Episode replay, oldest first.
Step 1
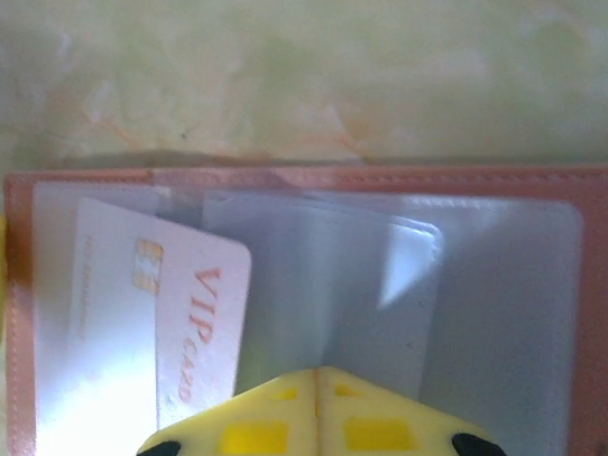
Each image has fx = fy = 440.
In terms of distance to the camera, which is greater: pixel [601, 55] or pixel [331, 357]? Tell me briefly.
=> Between pixel [601, 55] and pixel [331, 357], the object deeper in the scene is pixel [331, 357].
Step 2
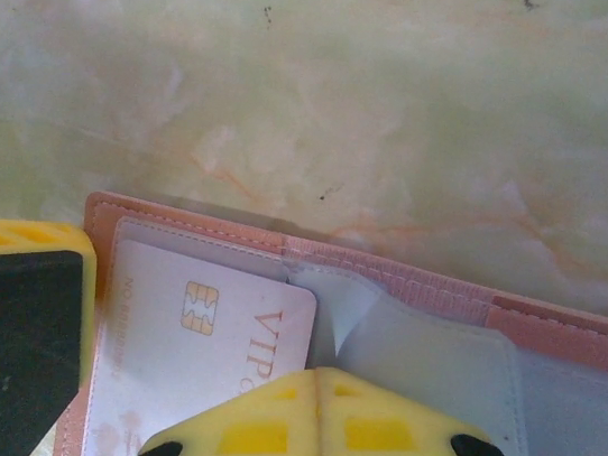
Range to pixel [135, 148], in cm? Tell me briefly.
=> The depth of pixel [135, 148] is 11.3 centimetres.
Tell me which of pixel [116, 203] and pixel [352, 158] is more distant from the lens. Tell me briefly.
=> As for pixel [116, 203] and pixel [352, 158], the farther away is pixel [116, 203].
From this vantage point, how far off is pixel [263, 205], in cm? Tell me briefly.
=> In this image, the depth of pixel [263, 205] is roughly 10.1 centimetres.
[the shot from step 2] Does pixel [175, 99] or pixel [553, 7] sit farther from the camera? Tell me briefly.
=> Out of pixel [175, 99] and pixel [553, 7], the one further from the camera is pixel [175, 99].
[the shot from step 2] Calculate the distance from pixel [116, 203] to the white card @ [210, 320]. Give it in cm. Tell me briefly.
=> The 3D distance between pixel [116, 203] and the white card @ [210, 320] comes to 4.1 centimetres.
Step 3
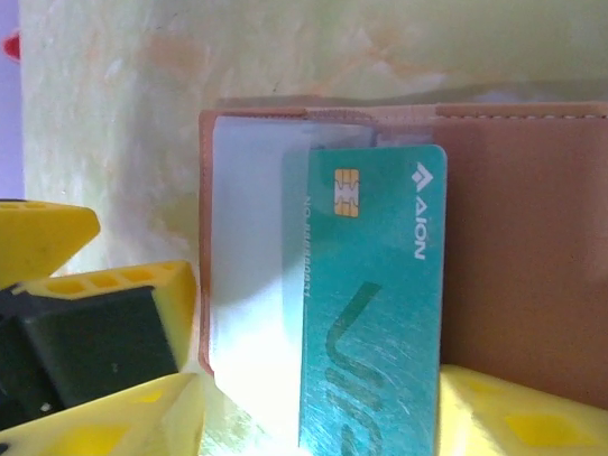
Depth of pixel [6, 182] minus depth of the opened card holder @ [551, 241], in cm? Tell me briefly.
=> With the opened card holder @ [551, 241] set to zero depth, pixel [6, 182] sits at 46.4 centimetres.
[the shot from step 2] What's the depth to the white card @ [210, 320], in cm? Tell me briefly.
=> From the lens, the white card @ [210, 320] is about 10.6 centimetres away.
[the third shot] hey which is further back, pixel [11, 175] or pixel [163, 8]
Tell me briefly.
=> Of pixel [11, 175] and pixel [163, 8], the one sitting further away is pixel [11, 175].
